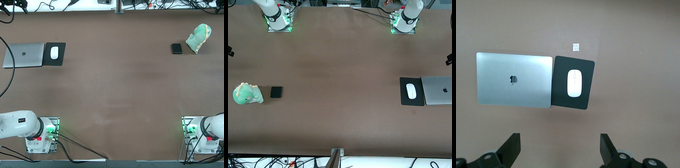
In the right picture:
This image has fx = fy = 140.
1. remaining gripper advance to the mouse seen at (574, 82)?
Approximately 40.2 centimetres.
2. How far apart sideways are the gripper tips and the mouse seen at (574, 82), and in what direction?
From here, 3.3 centimetres to the right.
